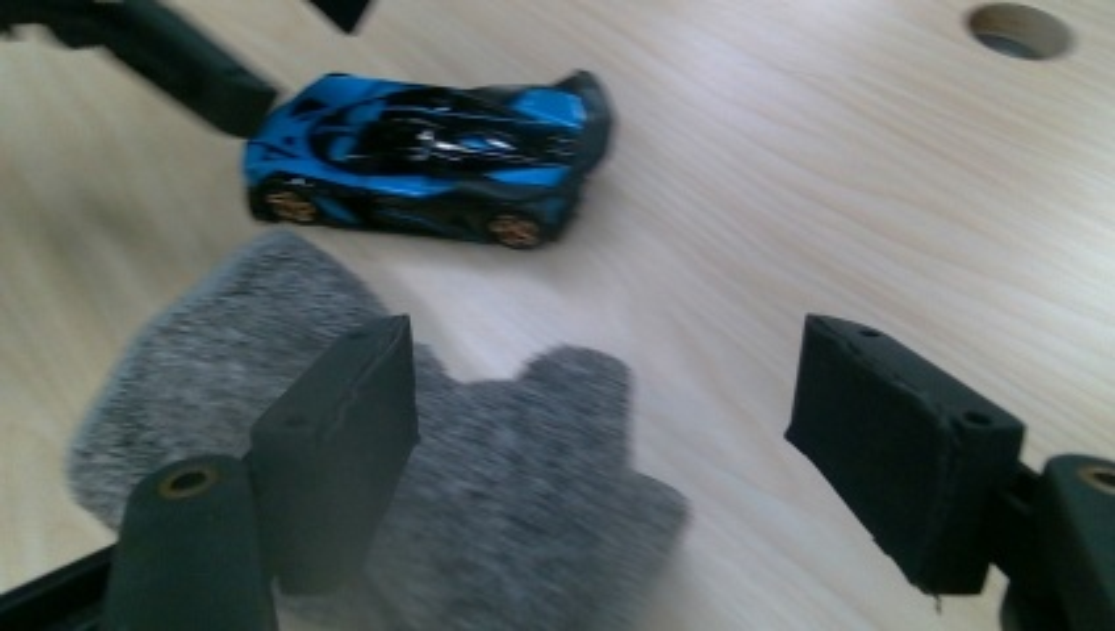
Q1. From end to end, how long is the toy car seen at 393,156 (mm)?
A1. Probably 135 mm.

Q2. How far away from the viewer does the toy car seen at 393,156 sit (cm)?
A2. Approximately 21 cm.

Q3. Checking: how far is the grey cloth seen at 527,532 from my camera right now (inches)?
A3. It's about 5 in away.

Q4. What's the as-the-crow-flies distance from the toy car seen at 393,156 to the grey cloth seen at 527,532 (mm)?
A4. My estimate is 146 mm.

